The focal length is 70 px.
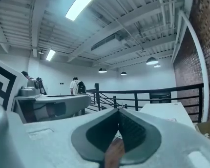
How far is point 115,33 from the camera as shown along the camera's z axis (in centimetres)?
219.8

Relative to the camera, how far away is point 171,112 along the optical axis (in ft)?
2.184

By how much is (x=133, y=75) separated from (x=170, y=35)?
4718mm

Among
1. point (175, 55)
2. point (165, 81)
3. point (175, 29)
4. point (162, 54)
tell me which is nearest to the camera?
point (175, 29)

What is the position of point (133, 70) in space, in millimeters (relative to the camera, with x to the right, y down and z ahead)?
(2642, -1214, 6433)

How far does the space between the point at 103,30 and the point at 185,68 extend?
346.3cm

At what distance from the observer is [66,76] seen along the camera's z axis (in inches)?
179.87

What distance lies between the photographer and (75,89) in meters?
2.399

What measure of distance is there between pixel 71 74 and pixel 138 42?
4456 mm

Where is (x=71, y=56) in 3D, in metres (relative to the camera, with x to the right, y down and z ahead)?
(-1.983, -1.477, 3.967)

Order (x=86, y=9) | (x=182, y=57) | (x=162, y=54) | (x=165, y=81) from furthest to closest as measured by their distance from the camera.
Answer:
1. (x=165, y=81)
2. (x=162, y=54)
3. (x=182, y=57)
4. (x=86, y=9)

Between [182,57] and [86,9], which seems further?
[182,57]

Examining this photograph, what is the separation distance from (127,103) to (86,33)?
6381 mm

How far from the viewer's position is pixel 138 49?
3.077 metres

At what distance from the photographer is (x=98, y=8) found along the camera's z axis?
1305 millimetres

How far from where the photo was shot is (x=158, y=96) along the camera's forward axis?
585.4 cm

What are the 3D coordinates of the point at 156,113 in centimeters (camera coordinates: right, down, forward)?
(61.5, 39.3, 76.8)

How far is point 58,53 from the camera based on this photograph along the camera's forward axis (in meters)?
3.771

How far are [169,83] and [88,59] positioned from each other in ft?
22.081

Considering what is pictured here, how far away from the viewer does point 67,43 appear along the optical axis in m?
2.900

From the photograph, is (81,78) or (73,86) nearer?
(73,86)

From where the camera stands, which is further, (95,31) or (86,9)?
(95,31)

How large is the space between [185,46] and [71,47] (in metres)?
4.694
